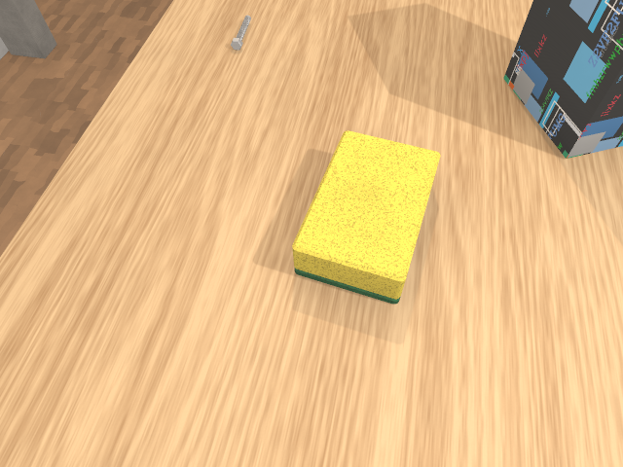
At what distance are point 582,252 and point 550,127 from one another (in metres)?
0.106

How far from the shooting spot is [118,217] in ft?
1.058

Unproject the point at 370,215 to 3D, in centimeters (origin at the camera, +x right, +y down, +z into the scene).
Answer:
(3.5, -1.1, 28.1)

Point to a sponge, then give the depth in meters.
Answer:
[366,216], 0.280 meters

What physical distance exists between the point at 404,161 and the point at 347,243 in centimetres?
7.5

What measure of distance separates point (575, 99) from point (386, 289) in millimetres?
192

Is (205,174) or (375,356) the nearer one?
(375,356)

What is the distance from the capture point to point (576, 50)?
0.311 m

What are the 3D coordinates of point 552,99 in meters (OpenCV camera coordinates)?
(0.176, -0.098, 0.344)

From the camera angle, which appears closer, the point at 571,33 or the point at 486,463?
the point at 486,463

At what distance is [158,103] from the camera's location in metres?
0.388

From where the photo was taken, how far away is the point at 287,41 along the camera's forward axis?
1.421 feet

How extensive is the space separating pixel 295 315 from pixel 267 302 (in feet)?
0.064

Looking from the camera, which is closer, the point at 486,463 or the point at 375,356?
the point at 486,463

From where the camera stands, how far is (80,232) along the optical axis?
316 mm

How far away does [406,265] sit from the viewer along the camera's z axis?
261mm

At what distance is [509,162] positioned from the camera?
1.128 feet

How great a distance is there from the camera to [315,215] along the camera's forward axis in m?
0.281
